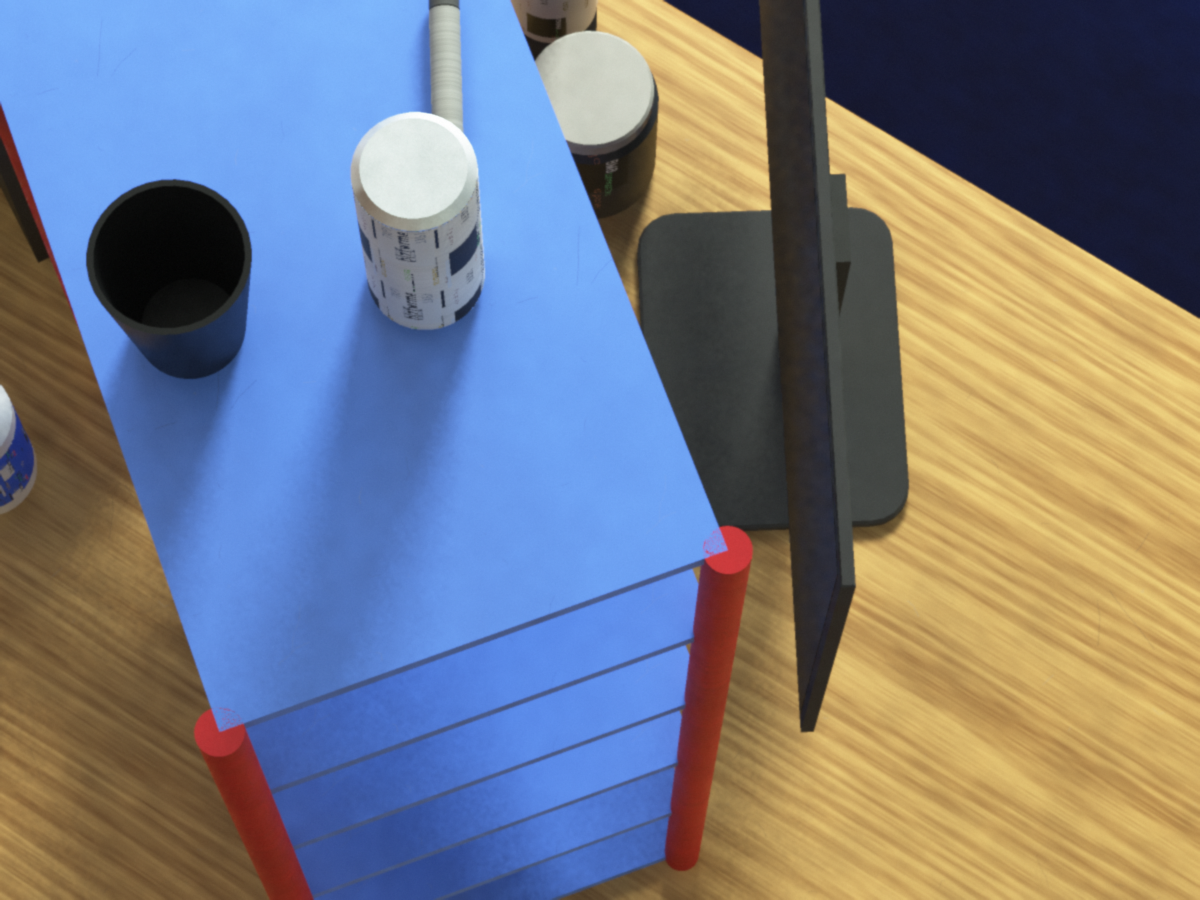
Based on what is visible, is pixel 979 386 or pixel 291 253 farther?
pixel 979 386

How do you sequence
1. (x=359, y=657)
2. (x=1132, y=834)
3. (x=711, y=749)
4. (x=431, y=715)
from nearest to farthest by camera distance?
(x=359, y=657) → (x=431, y=715) → (x=711, y=749) → (x=1132, y=834)

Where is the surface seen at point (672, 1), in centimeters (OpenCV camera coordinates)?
(6.4, -39.7, 316.5)

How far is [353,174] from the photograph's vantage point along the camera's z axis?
4.882ft

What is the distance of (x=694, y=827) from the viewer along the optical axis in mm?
2127

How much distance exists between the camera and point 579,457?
5.216 ft

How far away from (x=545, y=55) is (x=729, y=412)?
0.262m

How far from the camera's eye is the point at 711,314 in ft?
7.742

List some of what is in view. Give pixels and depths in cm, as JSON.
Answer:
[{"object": "cup", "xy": [174, 274], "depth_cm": 160.3}, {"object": "marker", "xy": [446, 61], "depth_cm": 163.0}]

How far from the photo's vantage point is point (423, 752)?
1.838 meters

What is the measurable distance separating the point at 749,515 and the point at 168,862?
0.433 metres

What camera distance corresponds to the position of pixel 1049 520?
2330 millimetres

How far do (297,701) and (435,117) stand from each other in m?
0.263

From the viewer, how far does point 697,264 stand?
93.31 inches

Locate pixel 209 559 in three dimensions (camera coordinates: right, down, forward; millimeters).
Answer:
(-172, 48, 1575)

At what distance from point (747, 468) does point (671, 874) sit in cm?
27.0

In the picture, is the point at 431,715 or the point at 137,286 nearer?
the point at 137,286

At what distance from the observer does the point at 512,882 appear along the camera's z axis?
88.46 inches
